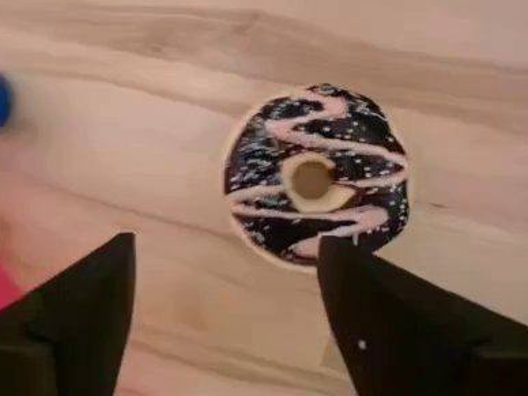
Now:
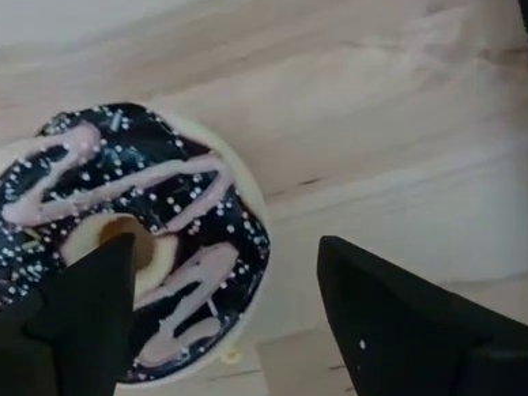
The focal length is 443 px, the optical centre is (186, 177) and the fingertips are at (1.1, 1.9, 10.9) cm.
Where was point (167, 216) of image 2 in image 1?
[359, 176]
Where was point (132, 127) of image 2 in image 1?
[369, 115]
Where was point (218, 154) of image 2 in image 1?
[407, 158]
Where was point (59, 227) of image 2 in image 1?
[292, 148]
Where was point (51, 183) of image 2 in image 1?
[303, 121]
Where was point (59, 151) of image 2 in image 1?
[319, 106]
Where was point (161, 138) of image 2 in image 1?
[381, 130]
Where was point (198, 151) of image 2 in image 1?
[398, 150]
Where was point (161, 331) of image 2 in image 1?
[316, 237]
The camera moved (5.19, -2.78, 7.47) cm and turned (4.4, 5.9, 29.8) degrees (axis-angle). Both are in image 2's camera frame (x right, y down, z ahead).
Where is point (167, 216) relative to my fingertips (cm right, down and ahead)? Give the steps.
In image 1: (359, 176)
Lens distortion: small
Without the rotation = (359, 176) rotated by (-4.4, -5.9, -29.8) degrees = (296, 137)
Disparity in x = 296 - 167 = 129 px
Pixels from centre = 296 - 186 = 110 px
Depth = (focal length * move right - pixels from centre * move ahead) / disparity = (443 * 5.19 - 110 * 7.47) / 129 = (2299.17 - 821.7) / 129 = 1477.47 / 129 = 11.5 cm
Right of the camera = (x - centre x) * depth / focal length = (167 - 186) * 11.5 / 443 = -0.5 cm
Down from the camera = (y - centre y) * depth / focal length = (216 - 177) * 11.5 / 443 = 1.0 cm
From the fingertips = (right, down, depth) - fingertips = (-0.5, 1.0, 11.5) - (1.1, 1.9, 10.9) = (-1.6, -0.9, 0.6) cm
Would closing now pinch that exact spot? maybe
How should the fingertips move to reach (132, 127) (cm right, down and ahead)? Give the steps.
In image 1: (369, 115)
Lens distortion: small
Without the rotation = (369, 115) rotated by (-4.4, -5.9, -29.8) degrees = (274, 82)
Disparity in x = 274 - 132 = 142 px
Pixels from centre = 274 - 186 = 88 px
Depth = (focal length * move right - pixels from centre * move ahead) / disparity = (443 * 5.19 - 88 * 7.47) / 142 = (2299.17 - 657.36) / 142 = 1641.81 / 142 = 11.6 cm
Right of the camera = (x - centre x) * depth / focal length = (132 - 186) * 11.6 / 443 = -1.4 cm
Down from the camera = (y - centre y) * depth / focal length = (127 - 177) * 11.6 / 443 = -1.3 cm
From the fingertips = (right, down, depth) - fingertips = (-1.4, -1.3, 11.6) - (1.1, 1.9, 10.9) = (-2.5, -3.2, 0.7) cm
Would closing now pinch that exact spot? no
